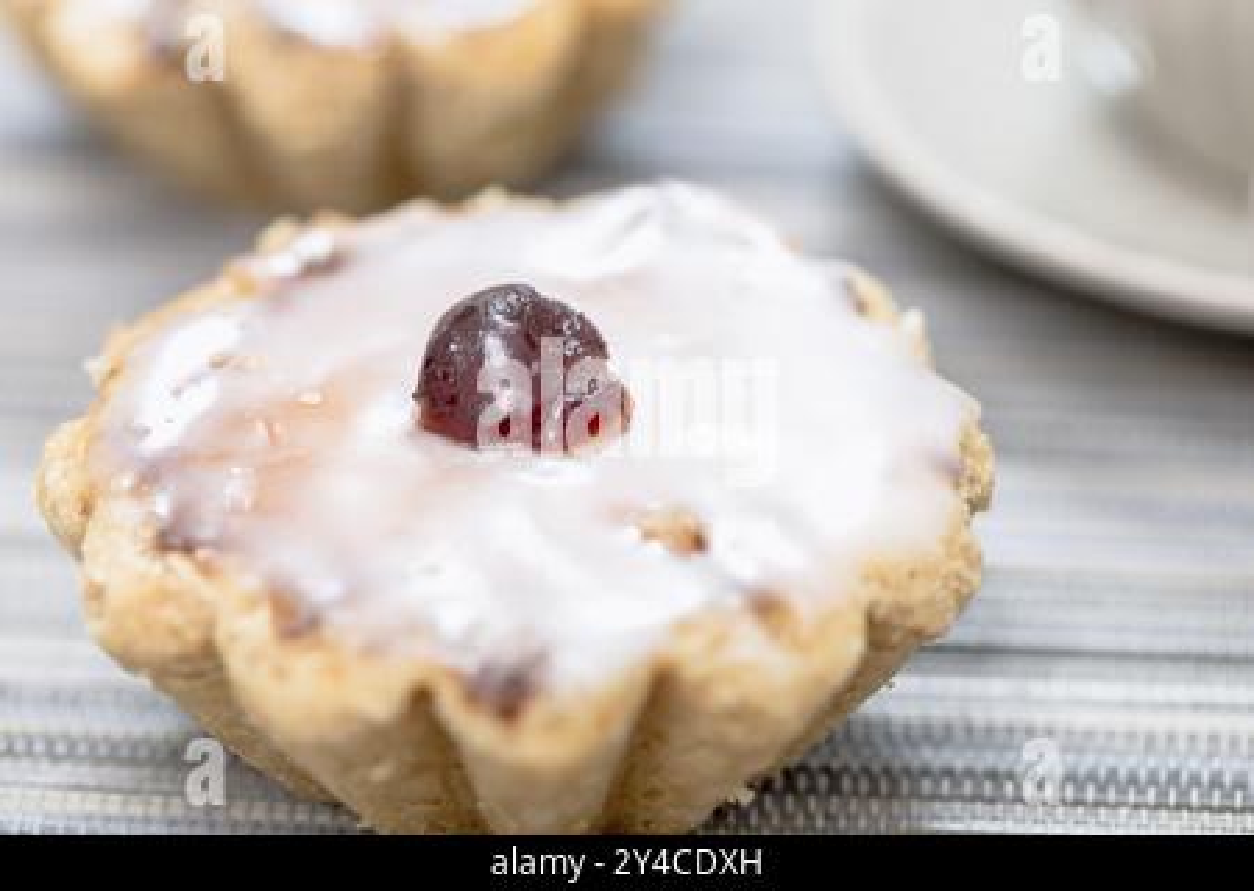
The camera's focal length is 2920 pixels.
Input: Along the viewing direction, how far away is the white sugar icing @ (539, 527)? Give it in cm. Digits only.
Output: 24.0
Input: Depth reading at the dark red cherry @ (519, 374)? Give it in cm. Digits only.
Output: 24.8
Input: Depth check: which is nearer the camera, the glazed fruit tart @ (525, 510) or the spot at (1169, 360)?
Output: glazed fruit tart @ (525, 510)
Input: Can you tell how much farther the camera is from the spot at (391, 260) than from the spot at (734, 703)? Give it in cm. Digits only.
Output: 4.4
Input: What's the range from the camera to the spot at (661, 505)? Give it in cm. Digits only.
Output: 24.3
